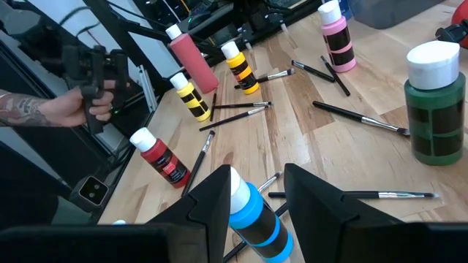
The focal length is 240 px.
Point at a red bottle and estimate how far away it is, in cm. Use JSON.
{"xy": [183, 46], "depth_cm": 51.4}
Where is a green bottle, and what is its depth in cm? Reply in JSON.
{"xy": [434, 85], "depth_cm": 15.7}
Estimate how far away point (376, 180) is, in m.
0.216
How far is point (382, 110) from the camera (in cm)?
27.2
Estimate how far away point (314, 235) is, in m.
0.075
